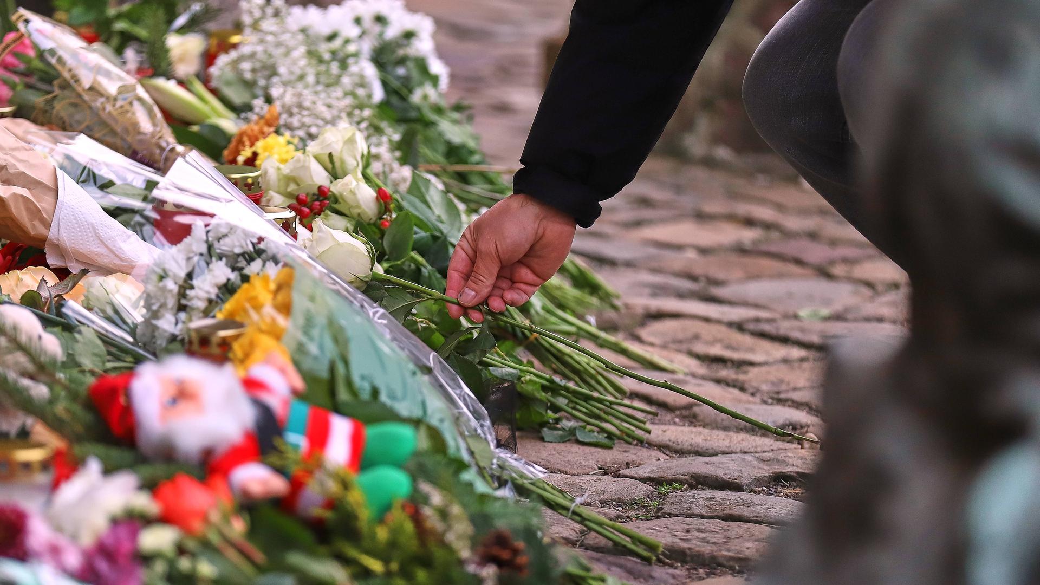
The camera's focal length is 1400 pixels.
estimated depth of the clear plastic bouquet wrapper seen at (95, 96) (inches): 57
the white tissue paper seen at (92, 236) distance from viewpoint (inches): 45
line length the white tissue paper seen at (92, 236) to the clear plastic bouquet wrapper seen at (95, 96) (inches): 14
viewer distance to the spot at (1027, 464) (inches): 29
